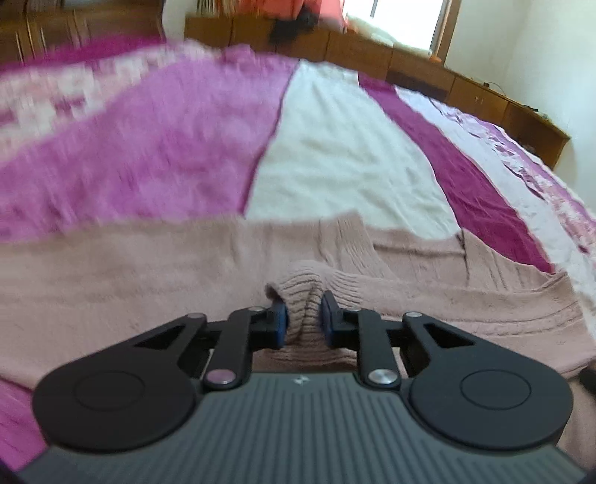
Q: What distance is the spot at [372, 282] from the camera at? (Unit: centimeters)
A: I'd say 22.8 cm.
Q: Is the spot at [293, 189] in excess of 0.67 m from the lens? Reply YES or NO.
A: NO
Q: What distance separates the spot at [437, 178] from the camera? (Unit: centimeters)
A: Looks like 43.6 cm.
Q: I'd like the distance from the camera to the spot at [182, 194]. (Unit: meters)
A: Roughly 0.275 m from the viewpoint.
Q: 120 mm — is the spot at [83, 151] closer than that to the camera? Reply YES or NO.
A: NO
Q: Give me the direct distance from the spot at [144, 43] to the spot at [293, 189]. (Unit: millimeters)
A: Around 1172 mm.
